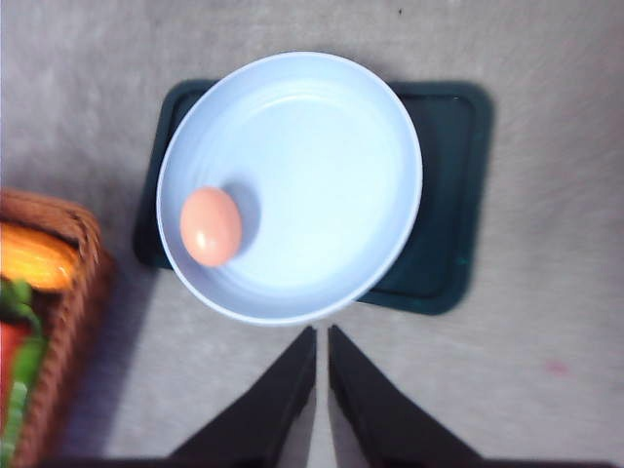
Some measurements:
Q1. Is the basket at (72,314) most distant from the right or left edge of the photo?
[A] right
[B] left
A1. [A]

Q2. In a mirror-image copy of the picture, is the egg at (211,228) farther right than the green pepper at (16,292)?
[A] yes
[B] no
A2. [B]

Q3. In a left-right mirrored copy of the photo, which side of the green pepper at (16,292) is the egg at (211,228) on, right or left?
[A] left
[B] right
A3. [A]

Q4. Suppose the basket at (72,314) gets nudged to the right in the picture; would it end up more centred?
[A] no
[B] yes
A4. [B]

